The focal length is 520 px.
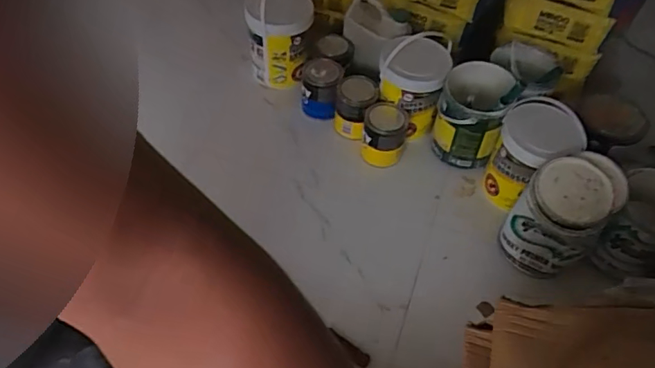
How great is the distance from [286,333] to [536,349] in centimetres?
46.8

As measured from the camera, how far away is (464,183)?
1.244 m

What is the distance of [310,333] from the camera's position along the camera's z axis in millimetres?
259

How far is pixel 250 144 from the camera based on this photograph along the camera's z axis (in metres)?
1.370

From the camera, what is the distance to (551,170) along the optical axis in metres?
1.000

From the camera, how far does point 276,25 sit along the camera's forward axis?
1.300 meters

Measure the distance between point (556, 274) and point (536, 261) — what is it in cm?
4.8

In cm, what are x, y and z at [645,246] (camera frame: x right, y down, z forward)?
(62.3, 12.3, 97.4)

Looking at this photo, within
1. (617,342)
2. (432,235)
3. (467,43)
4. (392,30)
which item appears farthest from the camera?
(467,43)

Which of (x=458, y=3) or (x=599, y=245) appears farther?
(x=458, y=3)

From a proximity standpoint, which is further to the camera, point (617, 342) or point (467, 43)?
point (467, 43)

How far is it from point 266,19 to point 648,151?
40.09 inches

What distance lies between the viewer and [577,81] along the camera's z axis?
4.304 feet

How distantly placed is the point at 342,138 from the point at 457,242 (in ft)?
1.307

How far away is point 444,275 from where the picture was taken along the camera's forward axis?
110.7 centimetres

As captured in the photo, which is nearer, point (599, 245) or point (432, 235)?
point (599, 245)

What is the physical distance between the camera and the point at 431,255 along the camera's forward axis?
1.140m

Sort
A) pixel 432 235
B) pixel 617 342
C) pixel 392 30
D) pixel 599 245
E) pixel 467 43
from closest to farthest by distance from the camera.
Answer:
pixel 617 342, pixel 599 245, pixel 432 235, pixel 392 30, pixel 467 43

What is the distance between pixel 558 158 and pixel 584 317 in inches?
18.41

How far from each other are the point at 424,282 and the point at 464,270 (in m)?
0.094

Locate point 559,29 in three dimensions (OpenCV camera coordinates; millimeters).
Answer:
(554, -369, 1208)

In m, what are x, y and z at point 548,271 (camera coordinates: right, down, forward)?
(0.467, 0.185, 1.065)

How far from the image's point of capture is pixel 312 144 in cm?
135.1
